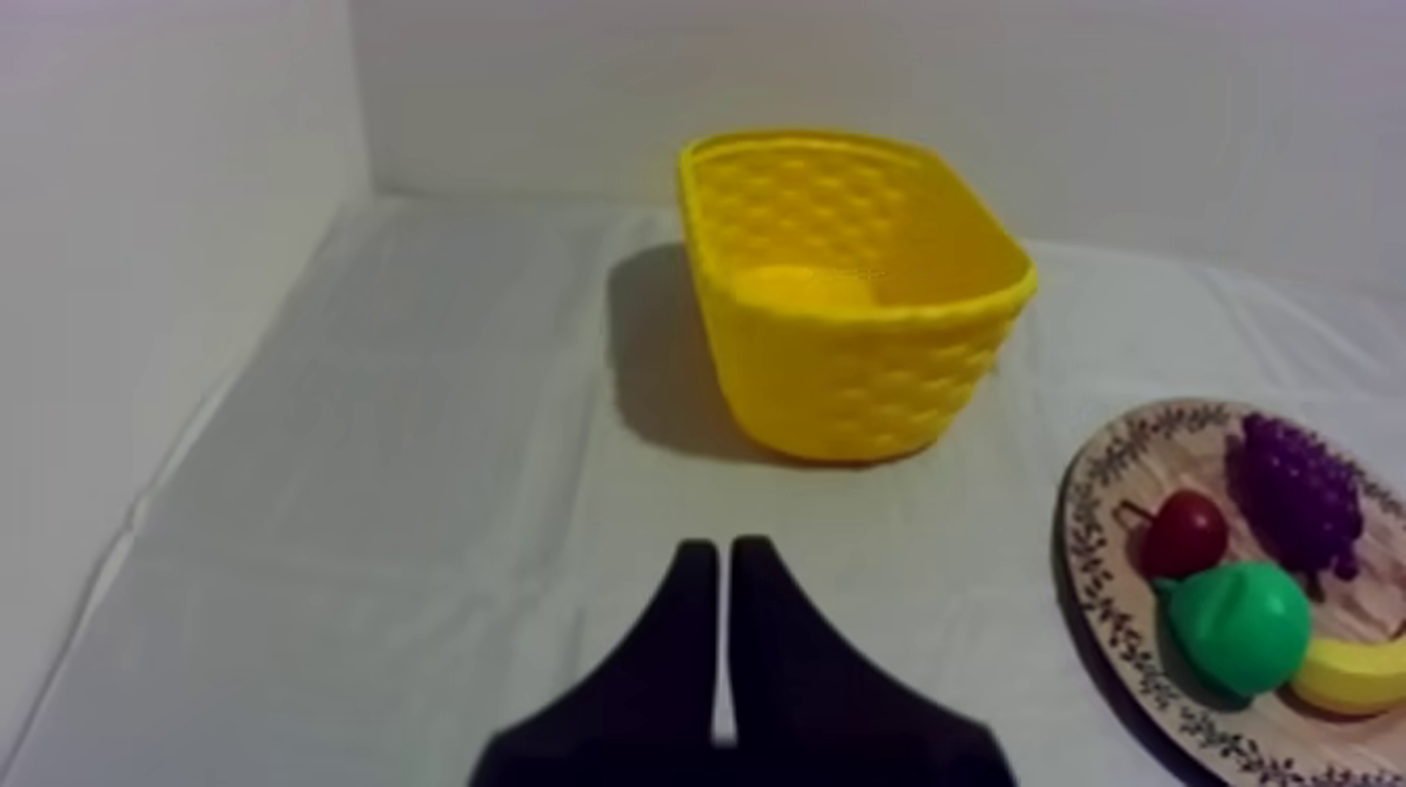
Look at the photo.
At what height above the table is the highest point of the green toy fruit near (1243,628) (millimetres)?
66 mm

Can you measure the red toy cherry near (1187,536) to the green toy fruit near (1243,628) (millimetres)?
75 mm

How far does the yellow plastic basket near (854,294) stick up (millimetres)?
113 mm

